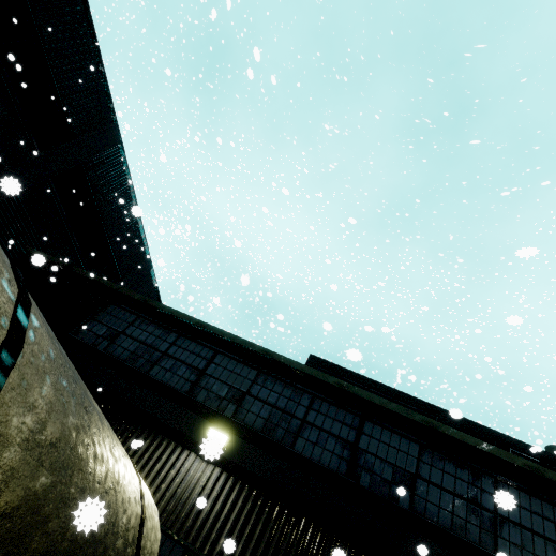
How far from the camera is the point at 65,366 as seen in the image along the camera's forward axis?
2.29 m

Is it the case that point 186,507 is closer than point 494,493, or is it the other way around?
point 186,507

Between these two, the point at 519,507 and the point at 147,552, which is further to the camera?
the point at 519,507

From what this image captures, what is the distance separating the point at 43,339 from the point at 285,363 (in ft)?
22.6

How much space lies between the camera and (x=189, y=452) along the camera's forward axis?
6853 millimetres

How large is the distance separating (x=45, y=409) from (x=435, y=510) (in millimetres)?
7354

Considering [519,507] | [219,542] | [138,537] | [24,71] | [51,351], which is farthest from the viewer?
[24,71]

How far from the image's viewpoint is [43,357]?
6.41 ft

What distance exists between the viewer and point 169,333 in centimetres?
922

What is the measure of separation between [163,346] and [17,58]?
38.1ft

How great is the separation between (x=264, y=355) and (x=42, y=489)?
6851 mm

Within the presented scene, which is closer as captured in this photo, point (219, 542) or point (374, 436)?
point (219, 542)

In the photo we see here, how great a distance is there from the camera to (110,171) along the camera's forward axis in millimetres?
16692

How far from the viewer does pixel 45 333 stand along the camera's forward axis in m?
2.06

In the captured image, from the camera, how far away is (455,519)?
6528 mm

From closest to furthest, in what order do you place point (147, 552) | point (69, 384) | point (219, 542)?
point (69, 384)
point (147, 552)
point (219, 542)

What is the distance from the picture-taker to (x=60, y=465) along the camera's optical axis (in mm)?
2058

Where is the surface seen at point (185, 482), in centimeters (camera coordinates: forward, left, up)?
(645, 179, -396)

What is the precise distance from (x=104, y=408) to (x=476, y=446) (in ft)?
26.3

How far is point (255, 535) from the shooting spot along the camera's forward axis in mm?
5935

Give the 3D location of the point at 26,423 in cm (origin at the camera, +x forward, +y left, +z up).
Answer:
(173, 134, -78)

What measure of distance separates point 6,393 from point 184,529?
5816mm

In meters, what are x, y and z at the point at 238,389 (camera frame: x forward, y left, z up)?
(8.14, 0.97, -2.69)
